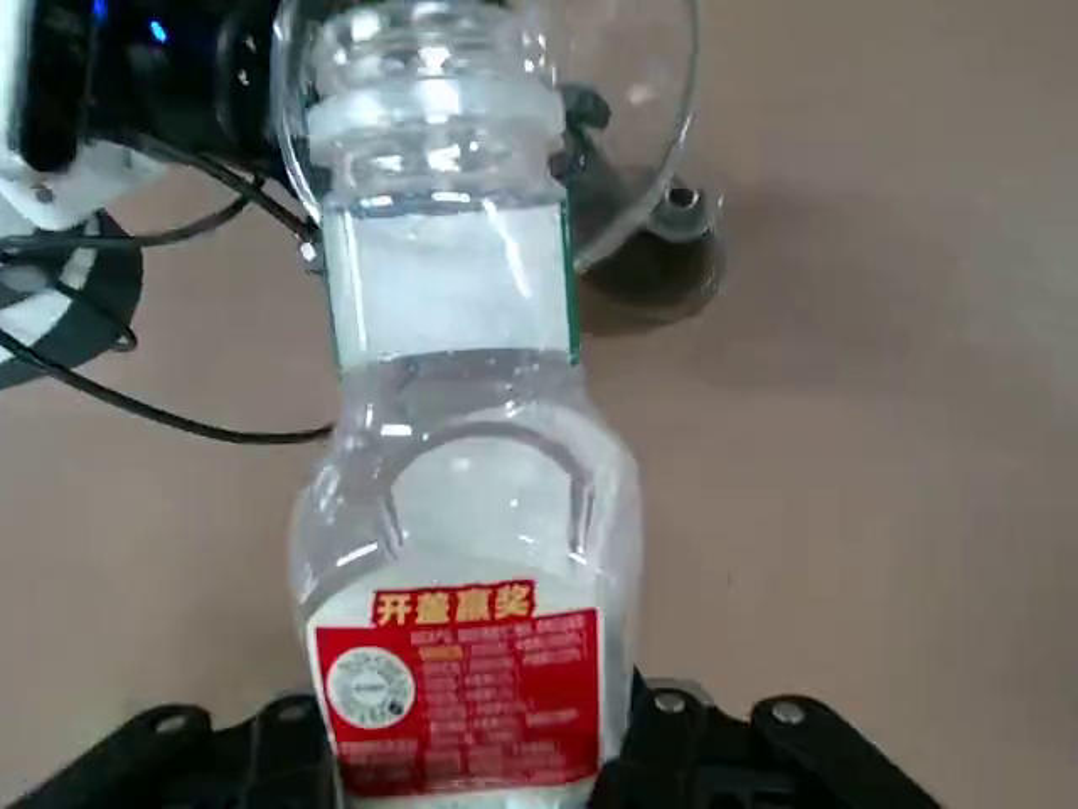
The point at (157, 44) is 35.1cm above the table.
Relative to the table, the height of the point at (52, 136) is 37.5cm.
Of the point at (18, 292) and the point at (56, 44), the point at (18, 292) is lower.
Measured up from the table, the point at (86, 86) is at 36.8cm.
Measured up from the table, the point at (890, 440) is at 0.0cm.
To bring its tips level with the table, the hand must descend 37.9cm.
